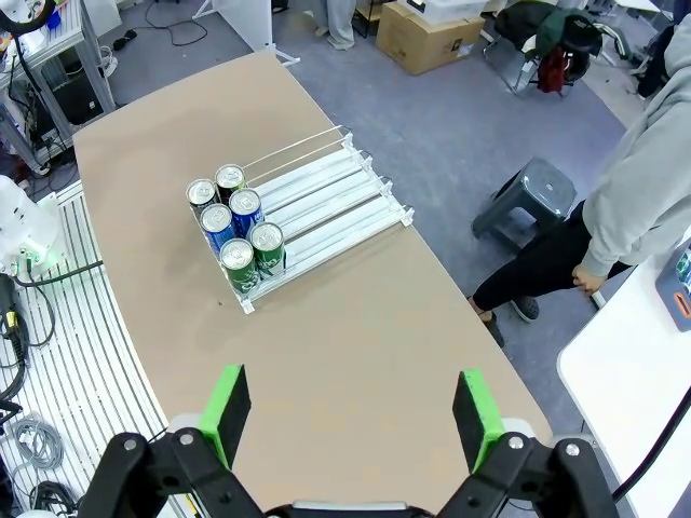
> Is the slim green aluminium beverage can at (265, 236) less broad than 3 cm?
Nope
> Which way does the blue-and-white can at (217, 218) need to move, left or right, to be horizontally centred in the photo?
right
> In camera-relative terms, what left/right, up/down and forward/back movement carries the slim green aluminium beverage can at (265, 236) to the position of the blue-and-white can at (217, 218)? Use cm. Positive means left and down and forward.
(+7.9, -3.1, +0.2)
